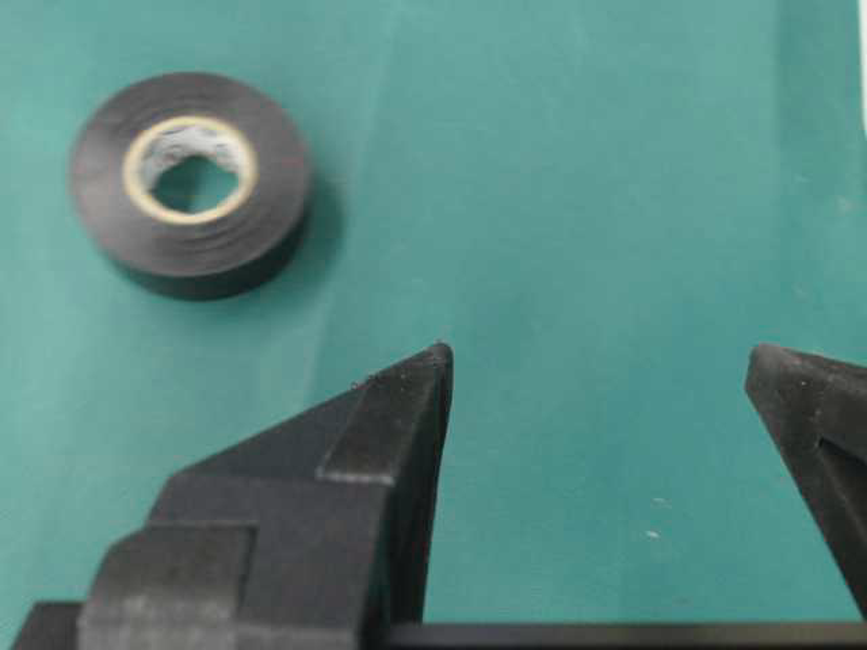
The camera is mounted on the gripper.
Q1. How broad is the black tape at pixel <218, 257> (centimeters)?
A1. 6.9

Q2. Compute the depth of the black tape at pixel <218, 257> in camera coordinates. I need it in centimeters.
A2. 25.0

